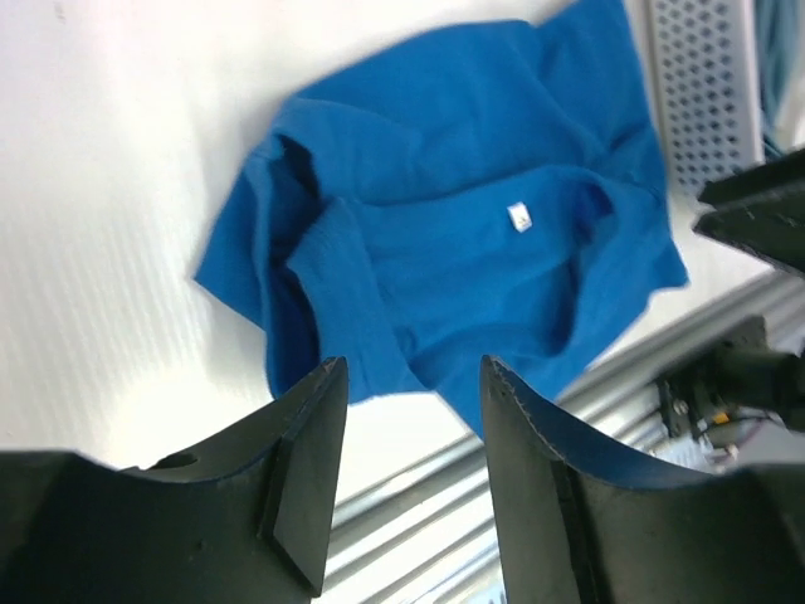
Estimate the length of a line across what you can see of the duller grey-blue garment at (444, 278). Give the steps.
True span: about 24.4 cm
Endpoints: (387, 50), (481, 426)
Span in pixels = sqrt((481 - 387)^2 + (426 - 50)^2) = 388 px
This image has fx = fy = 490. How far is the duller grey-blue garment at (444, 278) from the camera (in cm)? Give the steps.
Distance from the camera = focal length * true span / span in pixels = 490 * 24.4 / 388 = 30.8 cm
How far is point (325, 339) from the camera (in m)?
0.218
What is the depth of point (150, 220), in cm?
22.9
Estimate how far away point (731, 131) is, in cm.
37.4
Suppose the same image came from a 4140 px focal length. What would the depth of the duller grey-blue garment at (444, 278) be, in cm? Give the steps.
Distance from the camera = focal length * true span / span in pixels = 4140 * 24.4 / 388 = 260.4 cm
